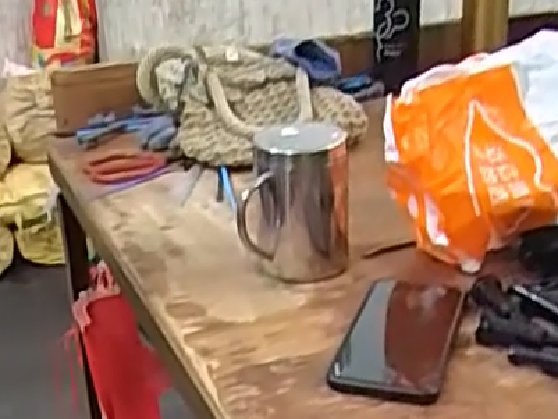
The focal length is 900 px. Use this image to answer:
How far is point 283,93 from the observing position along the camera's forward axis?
1.13 meters

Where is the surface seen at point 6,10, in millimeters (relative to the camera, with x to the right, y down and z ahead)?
(-812, -596, 2628)

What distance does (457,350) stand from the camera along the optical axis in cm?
66.0

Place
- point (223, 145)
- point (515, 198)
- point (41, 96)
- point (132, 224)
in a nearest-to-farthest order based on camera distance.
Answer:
point (515, 198) → point (132, 224) → point (223, 145) → point (41, 96)

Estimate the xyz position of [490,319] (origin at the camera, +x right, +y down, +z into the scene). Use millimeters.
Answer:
(150, 79, 663)

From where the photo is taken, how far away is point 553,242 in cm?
76.1

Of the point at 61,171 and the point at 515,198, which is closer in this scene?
the point at 515,198

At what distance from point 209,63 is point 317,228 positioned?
37.3 centimetres

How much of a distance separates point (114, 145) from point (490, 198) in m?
0.55

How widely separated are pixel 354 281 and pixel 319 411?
191 mm

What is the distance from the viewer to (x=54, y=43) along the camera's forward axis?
103.40 inches

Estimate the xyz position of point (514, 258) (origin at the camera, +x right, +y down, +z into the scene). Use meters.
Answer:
(0.196, 0.042, 0.785)

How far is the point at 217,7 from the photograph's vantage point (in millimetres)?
2609

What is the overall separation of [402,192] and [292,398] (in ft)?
0.70

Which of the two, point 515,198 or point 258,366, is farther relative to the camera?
point 515,198

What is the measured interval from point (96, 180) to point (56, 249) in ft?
4.53

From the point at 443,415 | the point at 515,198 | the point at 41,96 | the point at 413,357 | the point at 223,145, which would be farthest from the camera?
the point at 41,96

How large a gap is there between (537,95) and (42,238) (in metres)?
1.80

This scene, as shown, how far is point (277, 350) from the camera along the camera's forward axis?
0.67 m

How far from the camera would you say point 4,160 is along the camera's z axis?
7.595 feet

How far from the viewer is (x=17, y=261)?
7.951ft

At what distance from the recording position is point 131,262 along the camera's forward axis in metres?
0.81
